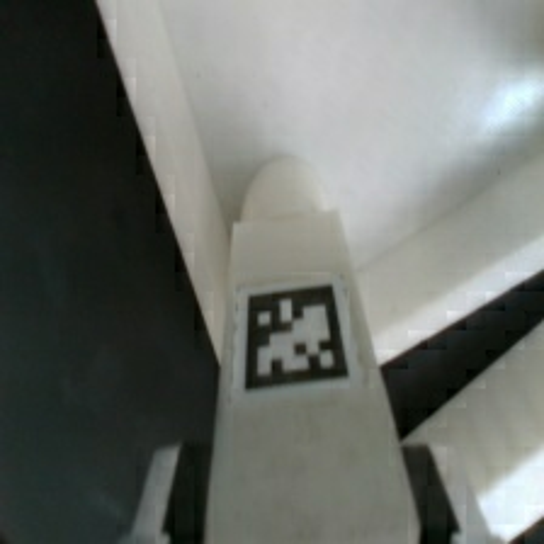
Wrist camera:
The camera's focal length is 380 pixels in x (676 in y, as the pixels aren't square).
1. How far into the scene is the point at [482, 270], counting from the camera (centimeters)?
The point at [482, 270] appears at a camera distance of 14.0 cm.
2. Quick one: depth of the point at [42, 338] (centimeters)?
From the look of it, the point at [42, 338] is 15.4 cm from the camera.
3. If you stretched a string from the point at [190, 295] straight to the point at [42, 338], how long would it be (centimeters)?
From the point at [190, 295] to the point at [42, 338] it is 6.1 cm.
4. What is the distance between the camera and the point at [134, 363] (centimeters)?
Looking through the camera, the point at [134, 363] is about 15.8 cm away.
